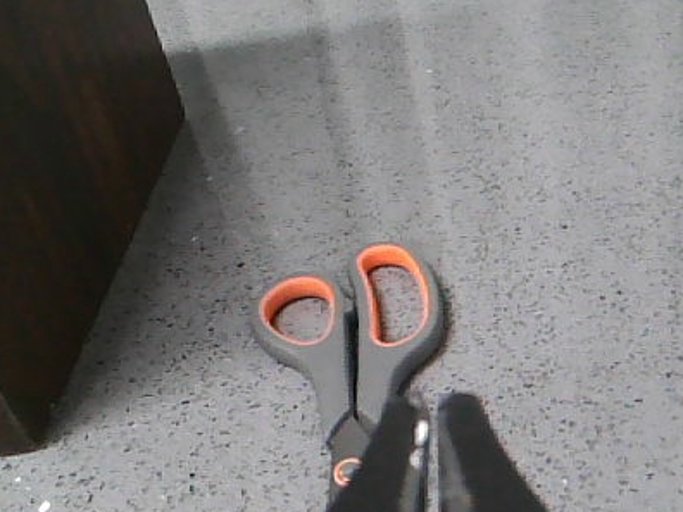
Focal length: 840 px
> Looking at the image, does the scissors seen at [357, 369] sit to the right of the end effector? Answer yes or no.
no
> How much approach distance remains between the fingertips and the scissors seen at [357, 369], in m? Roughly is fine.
0.18 metres
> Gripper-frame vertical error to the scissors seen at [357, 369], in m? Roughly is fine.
0.09 metres down
